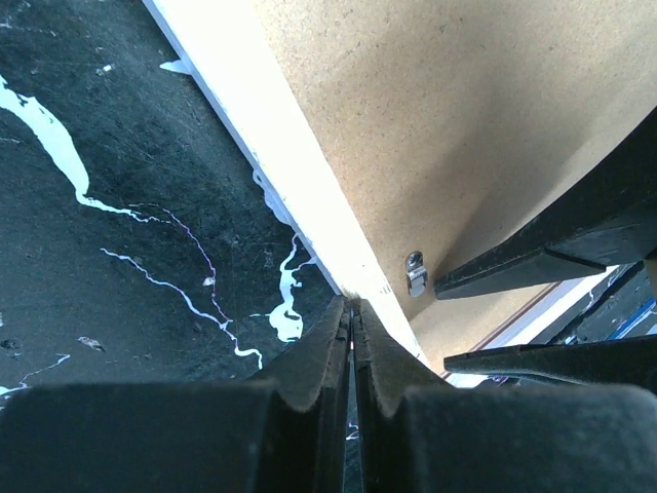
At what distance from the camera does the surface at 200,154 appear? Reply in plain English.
0.12 m from the camera.
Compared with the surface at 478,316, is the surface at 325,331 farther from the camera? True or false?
False
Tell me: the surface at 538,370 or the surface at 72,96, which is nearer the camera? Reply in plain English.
I'd say the surface at 72,96.
